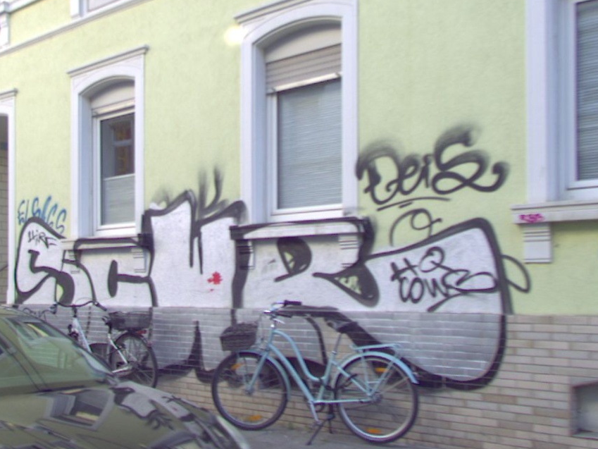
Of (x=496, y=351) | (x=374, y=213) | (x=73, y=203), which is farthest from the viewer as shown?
(x=73, y=203)

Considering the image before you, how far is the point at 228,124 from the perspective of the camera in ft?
23.2

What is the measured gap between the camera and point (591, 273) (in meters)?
5.18

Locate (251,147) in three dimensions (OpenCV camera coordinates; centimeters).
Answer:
(-48, -73, 694)

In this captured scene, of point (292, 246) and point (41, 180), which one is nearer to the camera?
point (292, 246)

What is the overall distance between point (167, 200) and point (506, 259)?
3.63m

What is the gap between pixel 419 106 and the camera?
5946 mm

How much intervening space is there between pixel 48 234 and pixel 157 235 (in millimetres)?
2018

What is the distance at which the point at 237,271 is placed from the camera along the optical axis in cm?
695

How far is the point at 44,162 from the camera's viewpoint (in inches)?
348

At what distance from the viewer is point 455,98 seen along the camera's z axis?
583 cm

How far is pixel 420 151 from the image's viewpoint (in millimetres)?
5918

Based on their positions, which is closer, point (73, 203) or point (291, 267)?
point (291, 267)

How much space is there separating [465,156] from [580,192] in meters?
0.86

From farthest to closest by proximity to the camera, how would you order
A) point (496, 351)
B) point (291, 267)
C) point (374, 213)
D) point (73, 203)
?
point (73, 203), point (291, 267), point (374, 213), point (496, 351)

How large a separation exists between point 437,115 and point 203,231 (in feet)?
8.61

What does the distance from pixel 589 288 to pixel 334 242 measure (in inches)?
82.0

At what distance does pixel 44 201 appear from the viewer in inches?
347

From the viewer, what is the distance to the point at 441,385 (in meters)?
5.64

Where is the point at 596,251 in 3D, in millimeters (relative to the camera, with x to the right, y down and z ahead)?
(2045, 190, 5170)

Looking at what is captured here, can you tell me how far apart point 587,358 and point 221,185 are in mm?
3676

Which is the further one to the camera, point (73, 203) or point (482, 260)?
point (73, 203)

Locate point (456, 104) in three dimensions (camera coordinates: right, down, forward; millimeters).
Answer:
(1218, -906, 5812)
